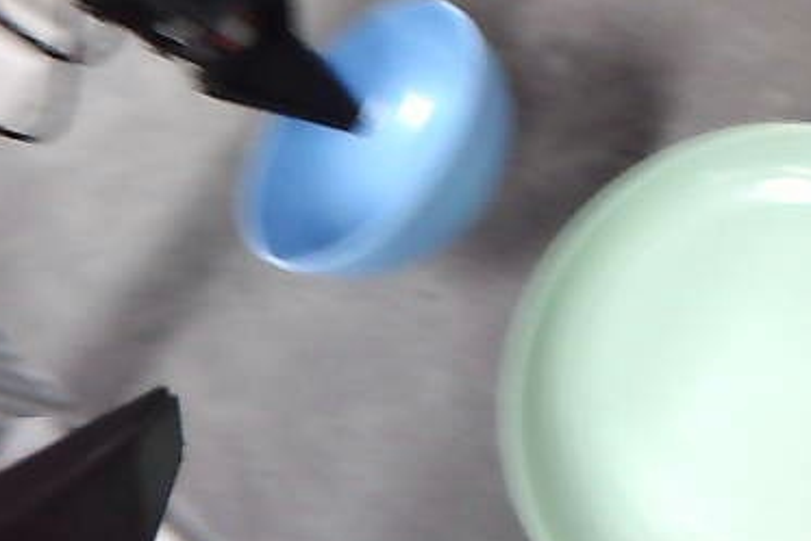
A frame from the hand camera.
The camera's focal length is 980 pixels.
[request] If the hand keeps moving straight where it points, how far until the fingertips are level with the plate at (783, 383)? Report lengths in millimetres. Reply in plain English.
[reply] The along-axis distance from the fingertips to the plate at (783, 383) works out to 212 mm.
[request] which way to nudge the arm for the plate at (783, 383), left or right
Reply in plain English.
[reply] Measured against the claw, the plate at (783, 383) lies right.
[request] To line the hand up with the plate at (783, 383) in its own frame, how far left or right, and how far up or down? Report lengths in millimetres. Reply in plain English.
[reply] Aligning the claw with the plate at (783, 383) in the gripper's own frame takes 91 mm to the right and 132 mm down.
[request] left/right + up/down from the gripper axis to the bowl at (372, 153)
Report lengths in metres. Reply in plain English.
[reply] Aligning the claw with the bowl at (372, 153) in the gripper's frame takes 0.083 m to the left and 0.091 m down.
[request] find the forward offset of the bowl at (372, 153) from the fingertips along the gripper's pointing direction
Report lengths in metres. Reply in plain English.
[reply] In the gripper's forward direction, the gap from the tips to the bowl at (372, 153) measures 0.357 m.
